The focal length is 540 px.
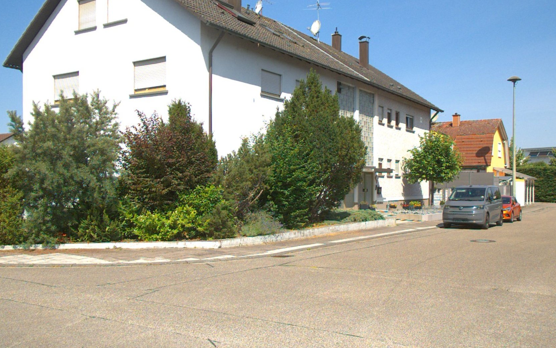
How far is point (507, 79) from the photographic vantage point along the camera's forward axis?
153 ft

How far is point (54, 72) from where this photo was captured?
2260 cm

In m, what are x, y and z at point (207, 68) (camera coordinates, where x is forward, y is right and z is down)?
(17.96, -2.33, -3.34)

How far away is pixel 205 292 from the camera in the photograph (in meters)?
8.15

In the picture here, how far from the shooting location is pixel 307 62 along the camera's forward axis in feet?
74.2

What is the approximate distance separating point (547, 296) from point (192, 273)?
238 inches

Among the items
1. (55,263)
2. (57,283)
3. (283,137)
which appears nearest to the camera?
(57,283)

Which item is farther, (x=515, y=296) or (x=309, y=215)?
(x=309, y=215)

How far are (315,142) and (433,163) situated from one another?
1548 cm

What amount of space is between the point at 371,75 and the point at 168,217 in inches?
814

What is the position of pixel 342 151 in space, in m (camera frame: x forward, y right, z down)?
(18.56, 2.24, -0.74)

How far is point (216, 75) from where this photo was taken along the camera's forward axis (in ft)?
60.2

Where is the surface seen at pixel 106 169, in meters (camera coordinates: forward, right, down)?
(13.30, -4.21, -0.12)

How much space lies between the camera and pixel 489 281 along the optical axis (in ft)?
30.2

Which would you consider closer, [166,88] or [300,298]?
[300,298]

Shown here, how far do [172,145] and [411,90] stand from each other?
2778 centimetres

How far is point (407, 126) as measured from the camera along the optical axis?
34130 mm

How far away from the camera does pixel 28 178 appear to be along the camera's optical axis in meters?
12.8

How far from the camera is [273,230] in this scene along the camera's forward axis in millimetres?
15831

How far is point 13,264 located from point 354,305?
25.0 ft

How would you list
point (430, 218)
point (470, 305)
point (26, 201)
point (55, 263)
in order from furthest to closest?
point (430, 218) → point (26, 201) → point (55, 263) → point (470, 305)

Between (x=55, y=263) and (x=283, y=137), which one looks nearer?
(x=55, y=263)

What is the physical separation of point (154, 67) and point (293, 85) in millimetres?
6046
